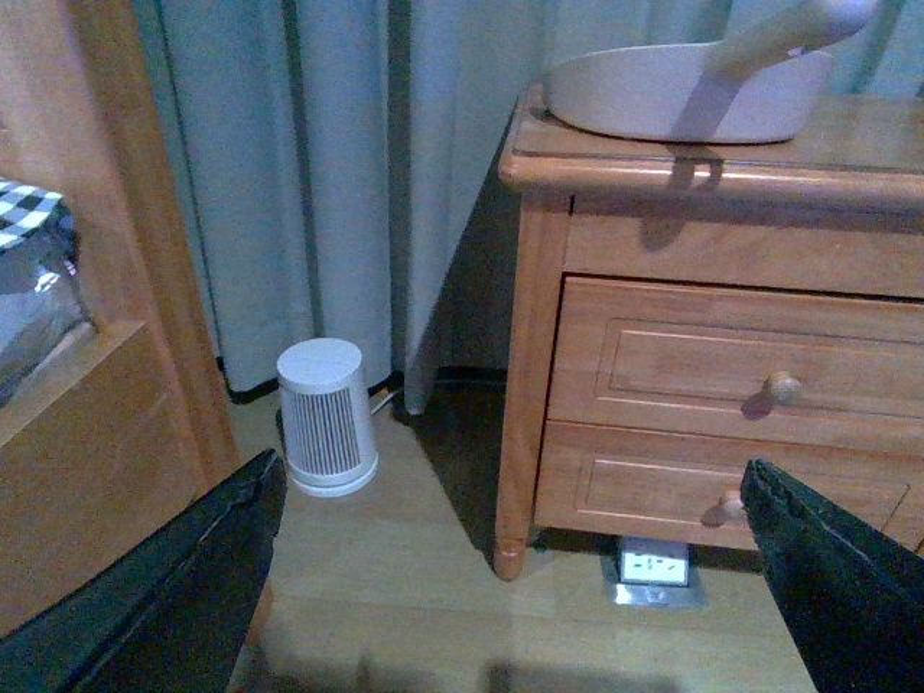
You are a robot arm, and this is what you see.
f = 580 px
One person says the dustpan is left of the small white ribbed cylinder located at column 328, row 416 in the camera view; another says right. Which word did the mistaken person use: left or right?
A. right
B. left
B
If a bug swapped left and right in a detector, which object would it wrongly call the left one, the small white ribbed cylinder located at column 328, row 416 or the dustpan?
A. the small white ribbed cylinder
B. the dustpan
B
To push the floor socket off the farther of the photo's left and right edges, which side of it do I poke, left or right?
A. left
B. right
B
In a y-up frame laid over the photo, is the y component of the offset vector from the small white ribbed cylinder located at column 328, row 416 toward the floor socket positive or negative?
A. negative
B. positive
A
